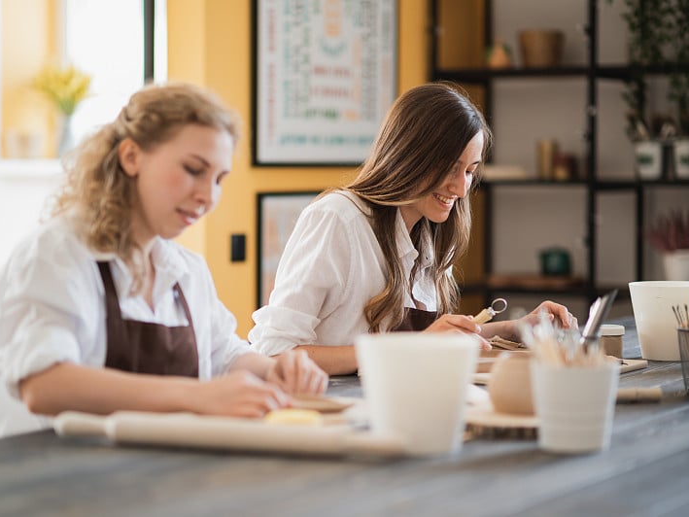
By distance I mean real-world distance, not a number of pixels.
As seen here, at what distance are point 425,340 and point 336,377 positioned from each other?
0.85m

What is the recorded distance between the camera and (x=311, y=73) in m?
4.41

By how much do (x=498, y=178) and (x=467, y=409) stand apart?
349 centimetres

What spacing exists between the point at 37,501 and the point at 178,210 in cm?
65

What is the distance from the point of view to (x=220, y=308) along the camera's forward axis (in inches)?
80.1

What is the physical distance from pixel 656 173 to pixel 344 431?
3673 mm

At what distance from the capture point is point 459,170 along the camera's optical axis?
8.37 feet

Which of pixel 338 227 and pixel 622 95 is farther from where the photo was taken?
pixel 622 95

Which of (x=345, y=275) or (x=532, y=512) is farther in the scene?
(x=345, y=275)

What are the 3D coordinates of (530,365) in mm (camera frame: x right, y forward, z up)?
(258, 1566, -150)

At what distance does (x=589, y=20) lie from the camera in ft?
15.8

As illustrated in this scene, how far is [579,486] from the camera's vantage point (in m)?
1.27

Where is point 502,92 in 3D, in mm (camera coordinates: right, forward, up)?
(756, 5363, 790)

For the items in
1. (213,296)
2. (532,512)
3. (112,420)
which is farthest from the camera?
(213,296)

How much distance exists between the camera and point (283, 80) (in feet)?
14.1

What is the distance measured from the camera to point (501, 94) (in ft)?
17.6

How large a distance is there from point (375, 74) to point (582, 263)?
1.35 metres

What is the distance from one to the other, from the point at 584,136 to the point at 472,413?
3.61 metres

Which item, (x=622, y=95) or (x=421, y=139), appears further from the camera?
(x=622, y=95)

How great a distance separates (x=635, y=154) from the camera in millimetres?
5026

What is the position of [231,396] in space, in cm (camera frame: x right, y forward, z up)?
(-15, 151, -19)

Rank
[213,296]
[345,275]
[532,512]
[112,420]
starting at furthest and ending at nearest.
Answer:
[345,275] → [213,296] → [112,420] → [532,512]

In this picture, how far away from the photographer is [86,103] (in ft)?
21.2
